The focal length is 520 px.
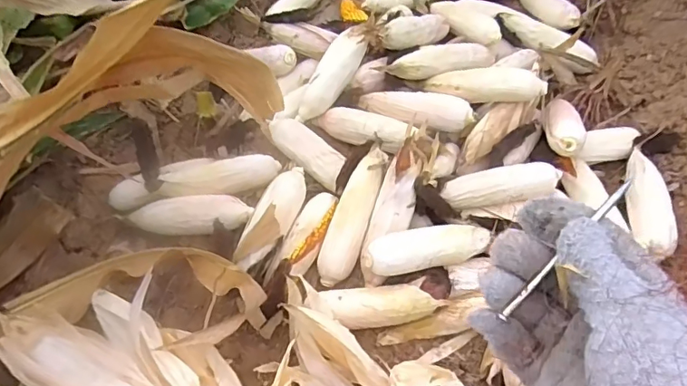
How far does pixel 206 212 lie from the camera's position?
813mm

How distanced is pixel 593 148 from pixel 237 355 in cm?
67.6

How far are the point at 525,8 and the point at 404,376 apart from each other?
0.889 meters

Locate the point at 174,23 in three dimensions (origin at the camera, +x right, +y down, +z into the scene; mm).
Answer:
(-350, -352, 1073)

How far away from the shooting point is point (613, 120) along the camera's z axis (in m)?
0.931

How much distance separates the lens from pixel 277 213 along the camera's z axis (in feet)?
2.577

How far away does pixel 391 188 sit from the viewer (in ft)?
2.534

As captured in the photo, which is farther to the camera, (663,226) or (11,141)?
(663,226)

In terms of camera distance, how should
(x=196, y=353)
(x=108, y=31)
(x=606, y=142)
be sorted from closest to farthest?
(x=108, y=31) < (x=196, y=353) < (x=606, y=142)

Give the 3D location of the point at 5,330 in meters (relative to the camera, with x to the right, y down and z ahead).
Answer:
(-0.418, 0.170, 0.641)

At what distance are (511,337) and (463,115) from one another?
649 millimetres

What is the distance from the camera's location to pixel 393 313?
2.372ft

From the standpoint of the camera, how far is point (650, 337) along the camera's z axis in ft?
0.698

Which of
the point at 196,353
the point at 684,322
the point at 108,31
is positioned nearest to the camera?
the point at 684,322

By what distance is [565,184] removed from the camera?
847 mm

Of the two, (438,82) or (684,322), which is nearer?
(684,322)

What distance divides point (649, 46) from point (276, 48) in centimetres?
73.1

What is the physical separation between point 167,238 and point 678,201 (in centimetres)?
81.9

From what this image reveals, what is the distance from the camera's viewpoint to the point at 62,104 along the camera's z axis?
0.562 m

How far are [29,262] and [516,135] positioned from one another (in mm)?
795

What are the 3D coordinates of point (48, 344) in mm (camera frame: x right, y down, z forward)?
(-361, 186, 634)

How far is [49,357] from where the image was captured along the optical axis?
632mm

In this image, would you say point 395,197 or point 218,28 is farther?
point 218,28
